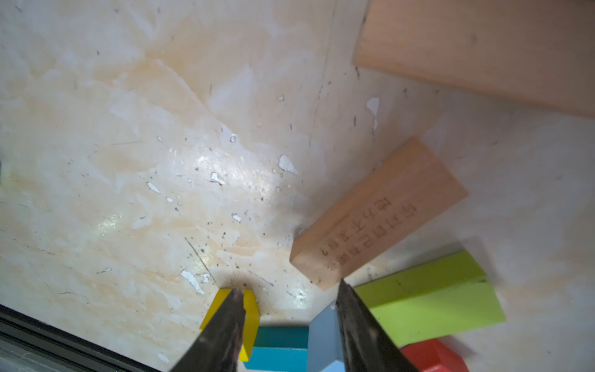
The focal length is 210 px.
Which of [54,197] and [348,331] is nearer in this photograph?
[348,331]

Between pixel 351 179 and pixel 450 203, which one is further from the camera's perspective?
pixel 351 179

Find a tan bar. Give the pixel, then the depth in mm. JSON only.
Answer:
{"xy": [380, 212], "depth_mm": 83}

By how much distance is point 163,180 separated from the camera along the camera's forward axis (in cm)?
11.4

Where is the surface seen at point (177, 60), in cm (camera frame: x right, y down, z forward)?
(-4.9, -4.8, 8.9)

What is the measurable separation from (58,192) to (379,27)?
192 millimetres

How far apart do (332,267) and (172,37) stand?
11.4 centimetres

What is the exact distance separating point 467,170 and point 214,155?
113mm

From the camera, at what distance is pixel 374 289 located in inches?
4.46

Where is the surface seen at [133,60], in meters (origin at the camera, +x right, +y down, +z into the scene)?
(-0.070, -0.049, 0.092)

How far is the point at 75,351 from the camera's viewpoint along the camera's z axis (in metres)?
0.211

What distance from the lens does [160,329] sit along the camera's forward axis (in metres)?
0.171

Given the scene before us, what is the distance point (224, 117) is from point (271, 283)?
3.76 inches

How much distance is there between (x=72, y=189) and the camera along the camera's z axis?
127mm

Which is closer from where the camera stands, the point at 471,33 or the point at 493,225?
the point at 471,33

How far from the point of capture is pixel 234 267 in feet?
0.427

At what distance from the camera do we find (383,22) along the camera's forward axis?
6.3 cm

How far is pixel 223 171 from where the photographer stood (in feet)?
0.347
